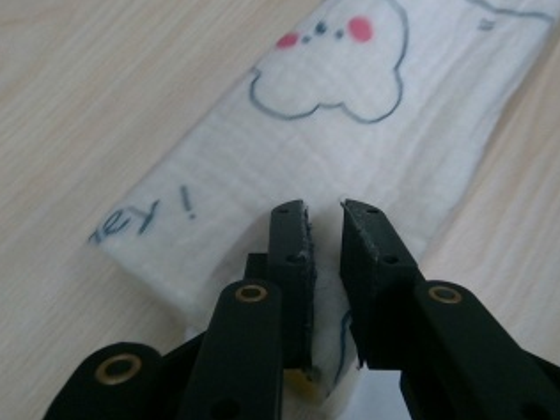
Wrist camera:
Q1. Work out how far the point at (332, 57) is from the camera's viewpoint. Give it in cm.
A1. 13.4 cm

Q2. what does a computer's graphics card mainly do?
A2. it renders images and video so they can be shown on a screen.

Q3. Please determine how far apart the point at (332, 57) and point (38, 117) are. Give it in cm.
A3. 10.0 cm

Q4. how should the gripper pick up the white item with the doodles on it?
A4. pinch a fold of it gently and lift slowly so it doesn't snag or slip.

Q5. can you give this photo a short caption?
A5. robot gripper over a printed cloth

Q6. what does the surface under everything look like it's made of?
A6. it looks like pale wood or a wood-grain laminate.

